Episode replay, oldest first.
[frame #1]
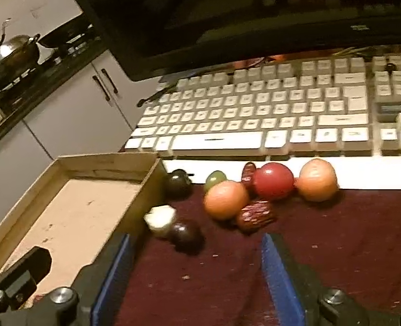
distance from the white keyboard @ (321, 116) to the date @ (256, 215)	11.2 cm
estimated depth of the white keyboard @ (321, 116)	25.6 cm
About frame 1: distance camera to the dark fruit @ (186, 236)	23.0 cm
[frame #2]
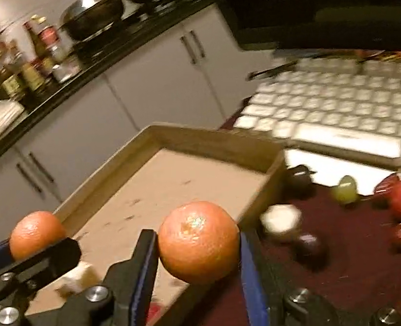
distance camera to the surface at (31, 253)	13.6 cm
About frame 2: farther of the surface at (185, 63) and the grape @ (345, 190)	the surface at (185, 63)
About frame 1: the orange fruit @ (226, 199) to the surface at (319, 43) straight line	21.7 cm
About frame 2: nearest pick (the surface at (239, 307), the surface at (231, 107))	the surface at (239, 307)
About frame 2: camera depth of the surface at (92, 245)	29.5 cm
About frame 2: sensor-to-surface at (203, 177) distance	31.1 cm
